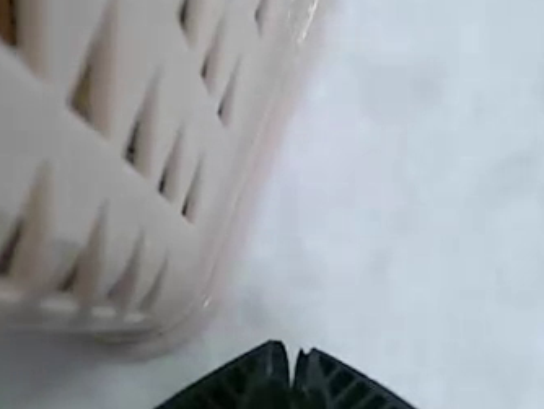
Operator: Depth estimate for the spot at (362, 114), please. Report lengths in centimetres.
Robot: Close to 14.7cm.
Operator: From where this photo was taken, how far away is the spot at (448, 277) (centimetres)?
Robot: Around 14.1cm.
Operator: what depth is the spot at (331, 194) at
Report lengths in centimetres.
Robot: Its depth is about 14.5cm.
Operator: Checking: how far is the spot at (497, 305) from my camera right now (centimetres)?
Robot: The depth is 14.0cm.
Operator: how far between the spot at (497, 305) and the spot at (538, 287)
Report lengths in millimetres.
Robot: Approximately 9mm.
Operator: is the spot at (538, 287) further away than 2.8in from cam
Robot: yes
